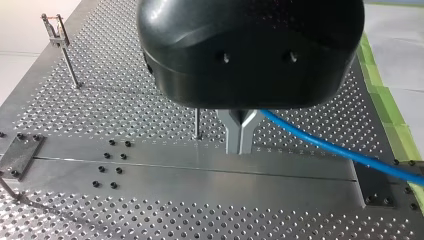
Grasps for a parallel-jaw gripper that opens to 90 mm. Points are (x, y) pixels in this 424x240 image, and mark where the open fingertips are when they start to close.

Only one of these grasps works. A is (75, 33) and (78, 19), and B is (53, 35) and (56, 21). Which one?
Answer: B

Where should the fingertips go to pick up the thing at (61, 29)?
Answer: [[38, 28], [71, 29]]

